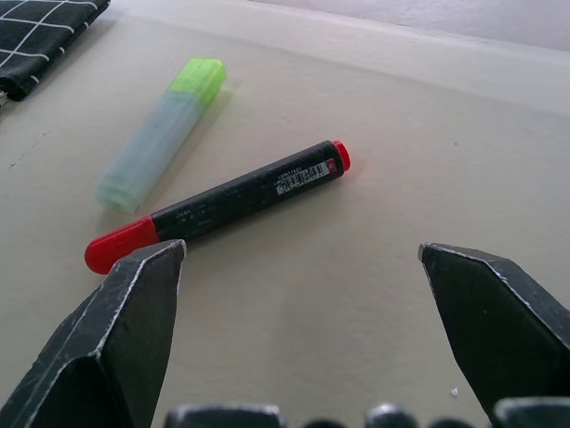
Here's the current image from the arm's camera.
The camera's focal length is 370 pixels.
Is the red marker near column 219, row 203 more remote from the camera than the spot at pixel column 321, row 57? nope
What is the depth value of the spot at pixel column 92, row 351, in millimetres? 55 mm.
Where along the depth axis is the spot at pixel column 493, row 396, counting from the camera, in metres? The spot at pixel column 493, row 396 sits about 0.071 m away.
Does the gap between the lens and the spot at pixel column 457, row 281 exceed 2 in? yep
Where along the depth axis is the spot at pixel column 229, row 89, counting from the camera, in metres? Close to 0.205 m.
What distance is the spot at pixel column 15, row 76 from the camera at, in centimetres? Somewhere near 23.0 cm.
